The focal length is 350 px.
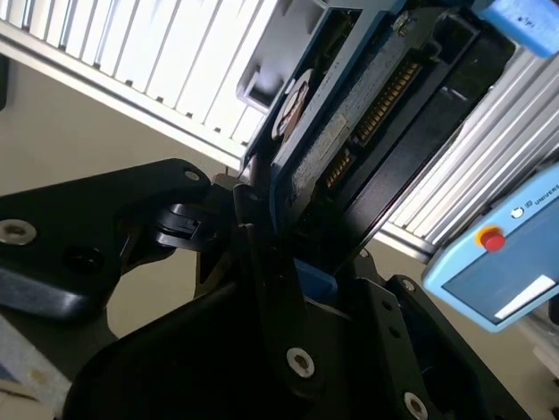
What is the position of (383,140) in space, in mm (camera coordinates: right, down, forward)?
(28, -19, 96)

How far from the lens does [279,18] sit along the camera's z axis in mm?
396

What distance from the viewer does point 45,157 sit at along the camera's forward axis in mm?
1324

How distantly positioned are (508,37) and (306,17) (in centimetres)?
35.6

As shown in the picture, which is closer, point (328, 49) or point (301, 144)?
point (301, 144)

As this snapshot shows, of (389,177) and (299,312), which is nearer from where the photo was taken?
(299,312)

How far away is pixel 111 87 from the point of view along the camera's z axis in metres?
0.435

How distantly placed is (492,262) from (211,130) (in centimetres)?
46.1

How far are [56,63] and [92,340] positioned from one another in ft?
1.565

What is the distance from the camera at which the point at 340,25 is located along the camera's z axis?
0.148 meters

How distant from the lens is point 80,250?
6.7 cm

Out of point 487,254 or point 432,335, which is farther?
point 487,254

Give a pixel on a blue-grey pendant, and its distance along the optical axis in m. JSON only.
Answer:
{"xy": [510, 263], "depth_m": 0.538}

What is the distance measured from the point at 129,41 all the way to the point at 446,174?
1.480 ft

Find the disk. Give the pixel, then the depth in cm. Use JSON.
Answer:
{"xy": [367, 110], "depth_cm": 9.9}

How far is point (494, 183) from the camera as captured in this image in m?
0.514

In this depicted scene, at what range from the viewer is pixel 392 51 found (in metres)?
0.098

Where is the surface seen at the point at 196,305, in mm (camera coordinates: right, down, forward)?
(-17, 20, 74)

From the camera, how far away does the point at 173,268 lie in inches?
61.67
